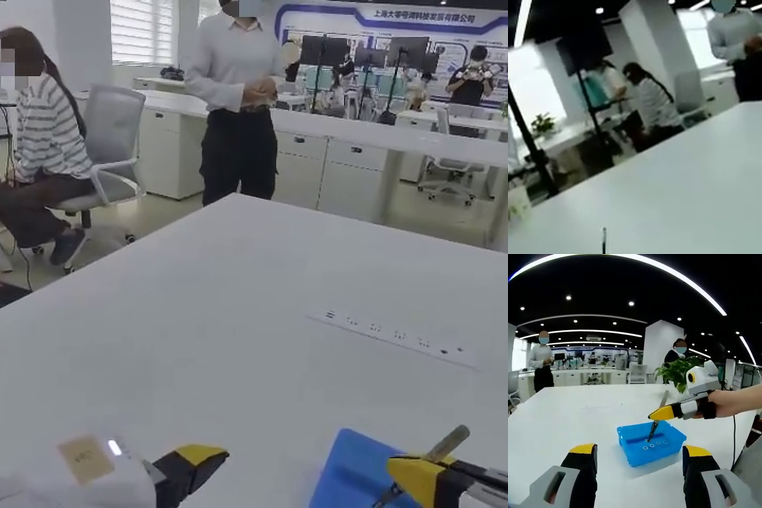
which one is more distant the spot at pixel (x=648, y=17) or the spot at pixel (x=679, y=0) The spot at pixel (x=679, y=0).
depth of the spot at pixel (x=588, y=235) Around 0.41 m.
What distance separates the spot at pixel (x=621, y=42) from the spot at pixel (x=679, y=0)? Around 1.63 m.
Let me know whether the spot at pixel (x=595, y=189) is farther from the camera than 1.5 m. No.
For this image, determine the depth of the spot at pixel (x=659, y=102). Around 2.20 m.
Of the two, the spot at pixel (x=612, y=121) and the spot at pixel (x=621, y=42), which is closest to the camera? The spot at pixel (x=612, y=121).
